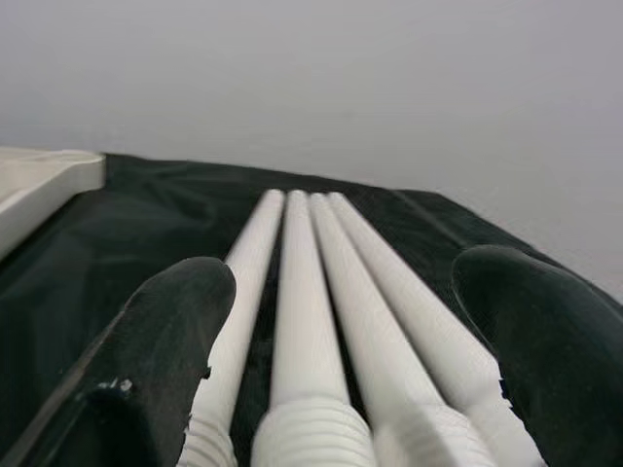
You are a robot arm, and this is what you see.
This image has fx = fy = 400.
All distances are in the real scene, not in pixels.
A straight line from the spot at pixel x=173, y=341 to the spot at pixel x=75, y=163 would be 17 in long.
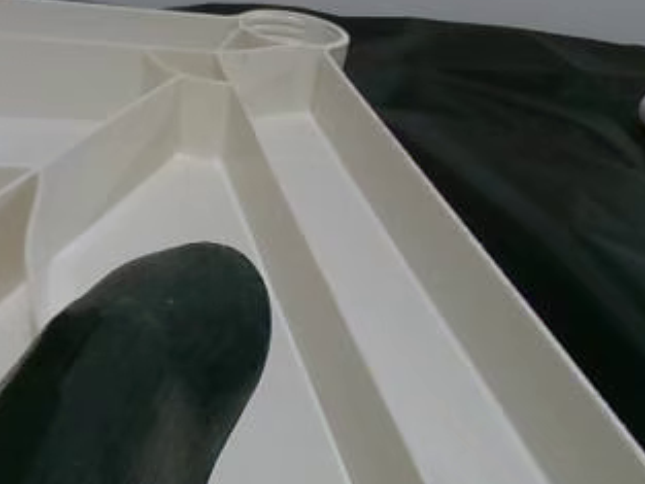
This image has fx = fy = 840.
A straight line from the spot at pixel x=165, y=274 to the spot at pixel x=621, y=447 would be 5 in long.
